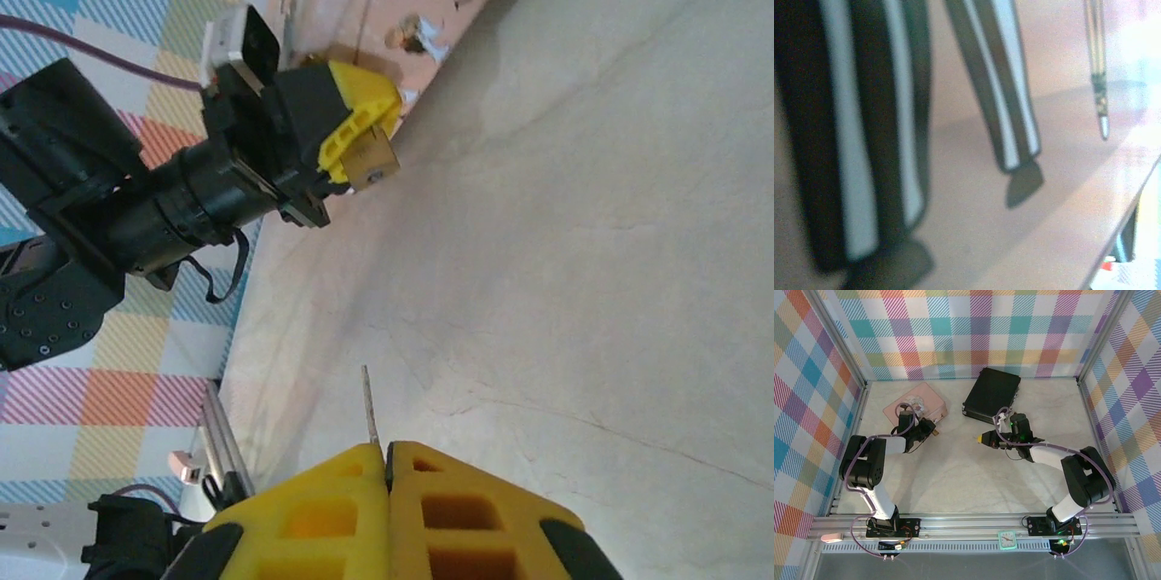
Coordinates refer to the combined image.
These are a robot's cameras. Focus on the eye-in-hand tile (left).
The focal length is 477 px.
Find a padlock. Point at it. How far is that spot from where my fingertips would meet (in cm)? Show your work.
Where the fingertips would meet: pixel (388, 471), depth: about 9.3 cm
Padlock: pixel (370, 158), depth: about 26.5 cm
Forward = object depth - fingertip depth = 26.5 - 9.3 = 17.2 cm
Right of the fingertips: about -0.7 cm
Down from the fingertips: about -11.0 cm
Straight-line distance = sqrt(forward^2 + right^2 + down^2) = sqrt(17.2^2 + (-0.7)^2 + (-11.0)^2) = 20.4 cm
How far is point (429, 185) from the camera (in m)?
0.31
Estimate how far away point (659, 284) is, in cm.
17.5
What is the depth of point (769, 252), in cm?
14.7
